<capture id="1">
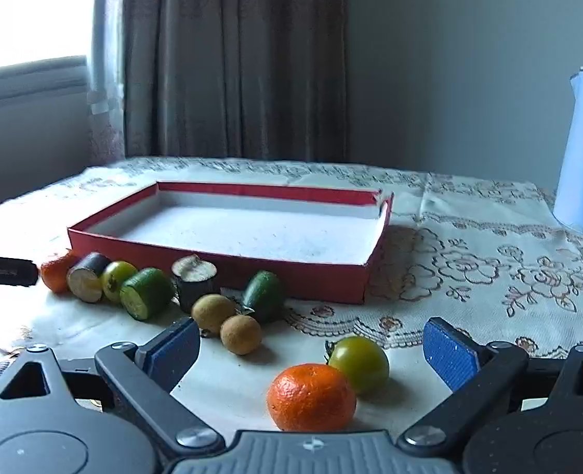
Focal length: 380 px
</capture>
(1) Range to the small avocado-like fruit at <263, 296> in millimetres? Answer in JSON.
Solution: {"result_mm": 282}
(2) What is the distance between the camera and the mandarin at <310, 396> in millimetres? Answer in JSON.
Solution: {"result_mm": 174}
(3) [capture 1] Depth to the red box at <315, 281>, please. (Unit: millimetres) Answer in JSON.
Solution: {"result_mm": 303}
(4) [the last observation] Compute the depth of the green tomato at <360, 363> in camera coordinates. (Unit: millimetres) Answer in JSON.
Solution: {"result_mm": 206}
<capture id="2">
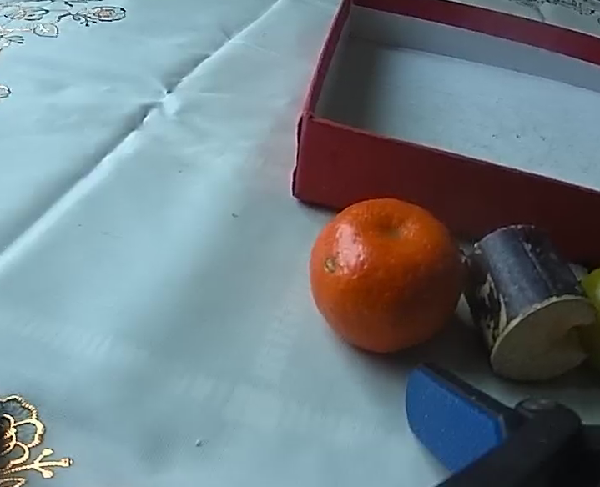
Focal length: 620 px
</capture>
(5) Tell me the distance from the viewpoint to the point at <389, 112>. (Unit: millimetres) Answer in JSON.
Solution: {"result_mm": 294}
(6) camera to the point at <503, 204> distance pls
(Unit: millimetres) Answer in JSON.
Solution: {"result_mm": 212}
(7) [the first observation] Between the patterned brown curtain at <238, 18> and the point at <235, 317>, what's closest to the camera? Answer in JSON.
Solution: {"result": "point at <235, 317>"}
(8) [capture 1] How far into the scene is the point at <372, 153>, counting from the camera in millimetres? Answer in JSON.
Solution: {"result_mm": 1421}
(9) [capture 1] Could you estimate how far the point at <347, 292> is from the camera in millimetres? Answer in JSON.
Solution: {"result_mm": 301}
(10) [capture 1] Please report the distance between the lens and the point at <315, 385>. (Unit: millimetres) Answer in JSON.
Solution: {"result_mm": 178}
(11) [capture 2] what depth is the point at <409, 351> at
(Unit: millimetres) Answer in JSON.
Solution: {"result_mm": 180}
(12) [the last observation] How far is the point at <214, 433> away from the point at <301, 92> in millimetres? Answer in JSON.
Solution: {"result_mm": 196}
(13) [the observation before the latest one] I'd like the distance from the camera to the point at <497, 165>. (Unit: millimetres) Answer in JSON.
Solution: {"result_mm": 1096}
